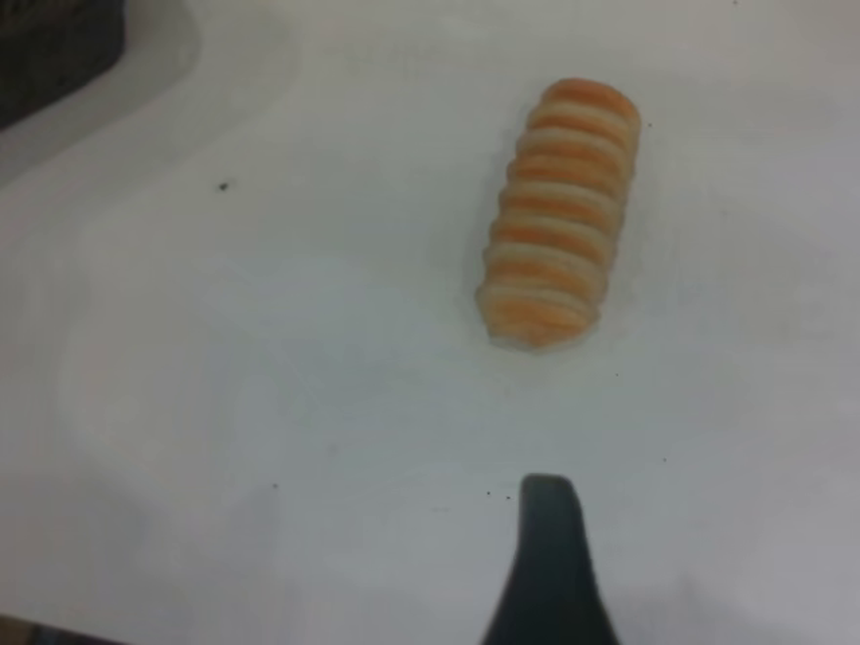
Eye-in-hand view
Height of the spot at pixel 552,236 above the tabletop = 4.5 cm
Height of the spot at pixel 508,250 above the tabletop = 3.9 cm
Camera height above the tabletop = 41.0 cm
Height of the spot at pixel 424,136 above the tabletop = 0.0 cm
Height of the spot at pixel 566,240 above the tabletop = 4.5 cm
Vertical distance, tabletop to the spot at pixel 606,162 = 4.1 cm
